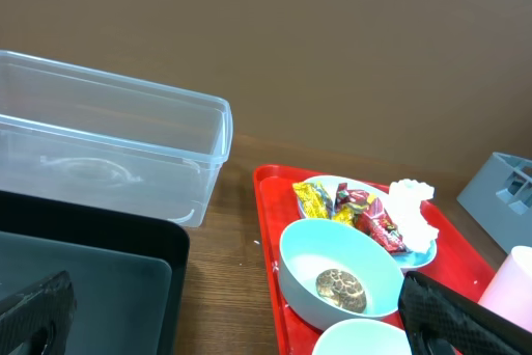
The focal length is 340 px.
Ignoring sideways offset, the tissue is ahead of the fingertips along the approach axis by 32.7 centimetres.
The left-right offset of the red wrapper near [374, 223] with respect to the end effector is 16.3 centimetres to the right.
Compared with the jaws, the tissue is off to the right.
In the pointing direction, the distance still to close between the jaws and the light-blue bowl near [324, 245] is 21.5 centimetres.
Measured left/right from the fingertips, the light-blue bowl near [324, 245] sits 9.0 centimetres to the right.
The remaining forward travel before the fingers are even with the red wrapper near [374, 223] is 26.6 centimetres.
